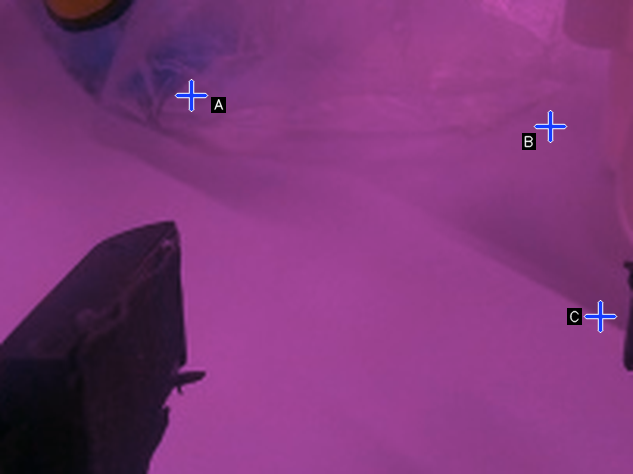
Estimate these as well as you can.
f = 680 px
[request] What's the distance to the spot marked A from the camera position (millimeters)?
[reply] around 244 millimetres
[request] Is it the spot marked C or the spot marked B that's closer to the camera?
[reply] the spot marked C
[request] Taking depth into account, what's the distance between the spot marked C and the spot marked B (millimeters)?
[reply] around 83 millimetres
